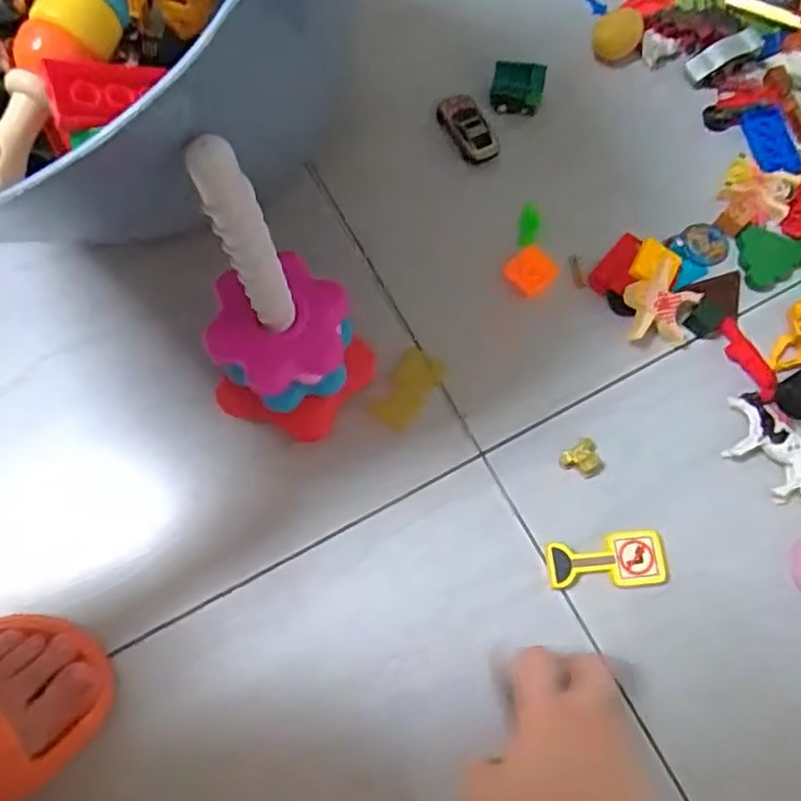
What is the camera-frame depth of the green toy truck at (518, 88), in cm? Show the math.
Edge pixels: (489, 89), (544, 89)
Physical size across the view ≈ 4.8 cm
Size in the image = 544 − 489 = 55 px
Focal length ≈ 670 px
Depth = focal length × physical size ÷ size in the image = 670 × 4.8 ÷ 55 = 58.5 cm
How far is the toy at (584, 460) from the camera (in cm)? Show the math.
Edge pixels: (561, 467), (596, 445)
Physical size across the view ≈ 3.0 cm
Size in the image = √((596 − 561)² + (467 − 445)²) = 41 px
Depth = focal length × physical size ÷ size in the image = 670 × 3.0 ÷ 41 = 49.0 cm
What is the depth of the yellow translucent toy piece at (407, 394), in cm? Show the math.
Edge pixels: (430, 354), (384, 424)
Physical size across the view ≈ 6.4 cm
Size in the image = √((430 − 384)² + (424 − 354)²) = 84 px
Depth = focal length × physical size ÷ size in the image = 670 × 6.4 ÷ 84 = 51.0 cm
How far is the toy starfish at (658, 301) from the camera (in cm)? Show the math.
Edge pixels: (668, 257), (668, 343)
Physical size across the view ≈ 6.6 cm
Size in the image = 343 − 257 = 86 px
Depth = focal length × physical size ÷ size in the image = 670 × 6.6 ÷ 86 = 51.4 cm
